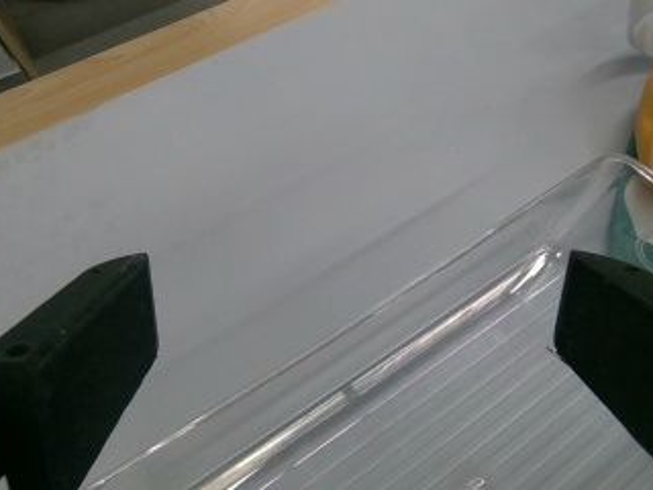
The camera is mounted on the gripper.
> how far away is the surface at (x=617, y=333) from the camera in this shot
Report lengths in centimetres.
8.0cm from the camera.
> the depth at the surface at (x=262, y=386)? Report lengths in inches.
Depth: 8.8in.
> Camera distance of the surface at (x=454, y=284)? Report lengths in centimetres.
Estimated at 25.1cm.
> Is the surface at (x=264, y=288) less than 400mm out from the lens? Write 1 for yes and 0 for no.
1
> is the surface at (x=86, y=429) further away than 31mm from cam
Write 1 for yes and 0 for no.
1
